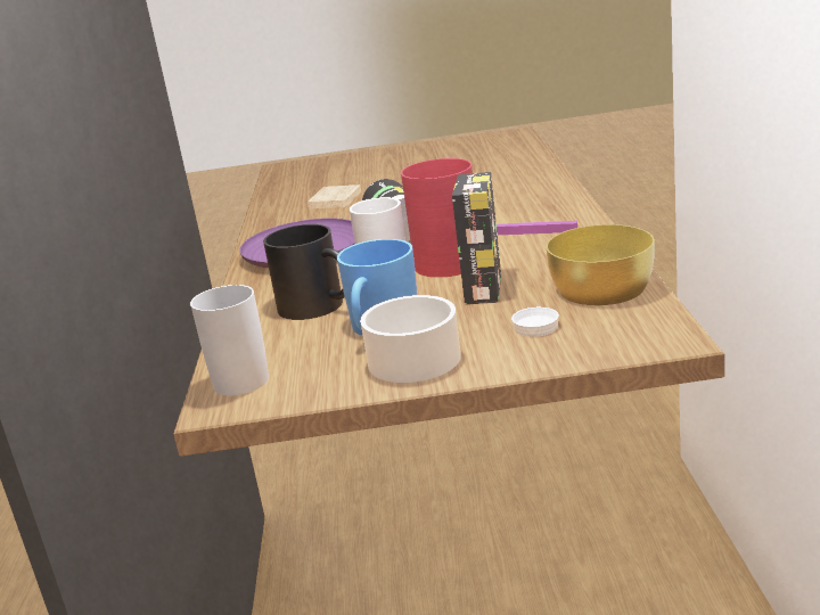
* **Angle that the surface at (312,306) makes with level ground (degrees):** 90 deg
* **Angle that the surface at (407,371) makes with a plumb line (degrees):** 0 deg
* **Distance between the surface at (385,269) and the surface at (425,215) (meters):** 0.177 meters
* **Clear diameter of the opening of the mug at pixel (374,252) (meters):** 0.083 meters
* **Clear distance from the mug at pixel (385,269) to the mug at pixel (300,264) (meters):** 0.005 meters
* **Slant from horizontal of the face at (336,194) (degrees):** 0 deg
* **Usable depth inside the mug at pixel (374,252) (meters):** 0.084 meters
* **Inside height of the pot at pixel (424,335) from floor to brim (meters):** 0.048 meters
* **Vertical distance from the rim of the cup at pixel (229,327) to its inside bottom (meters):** 0.098 meters
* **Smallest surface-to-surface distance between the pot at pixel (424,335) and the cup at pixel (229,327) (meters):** 0.108 meters
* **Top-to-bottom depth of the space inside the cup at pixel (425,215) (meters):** 0.126 meters
